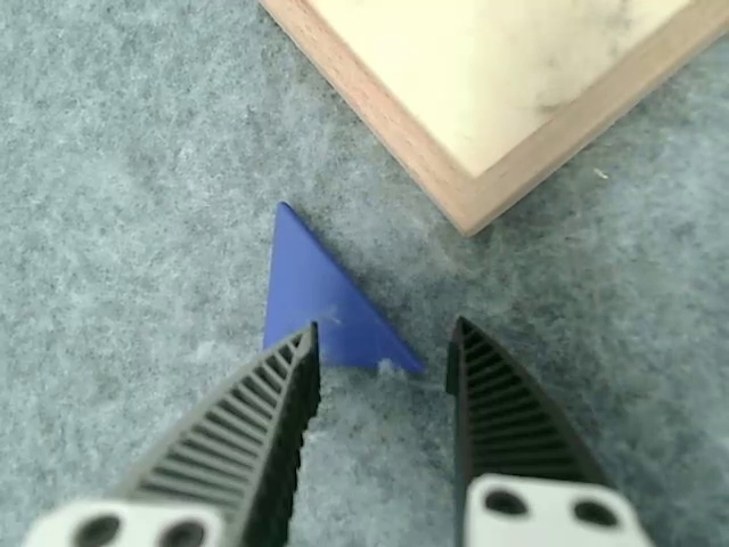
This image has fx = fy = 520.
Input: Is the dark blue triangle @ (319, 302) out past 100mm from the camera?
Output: yep
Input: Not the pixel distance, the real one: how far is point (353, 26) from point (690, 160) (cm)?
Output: ~9.7cm
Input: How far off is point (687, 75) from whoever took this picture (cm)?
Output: ~13.3cm
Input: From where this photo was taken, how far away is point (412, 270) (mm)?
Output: ~146mm
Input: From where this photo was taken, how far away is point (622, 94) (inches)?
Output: ~4.8in
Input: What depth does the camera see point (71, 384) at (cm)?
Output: ~17.3cm
